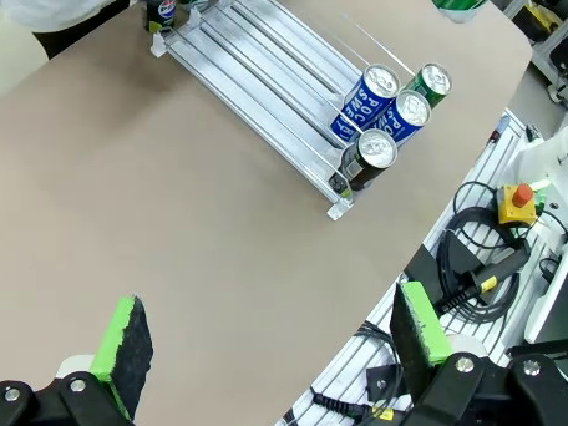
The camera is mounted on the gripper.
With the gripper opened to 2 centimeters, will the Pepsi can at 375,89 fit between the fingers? No
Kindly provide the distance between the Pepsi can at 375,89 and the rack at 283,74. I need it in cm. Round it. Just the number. 19
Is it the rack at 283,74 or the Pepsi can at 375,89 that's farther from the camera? rack
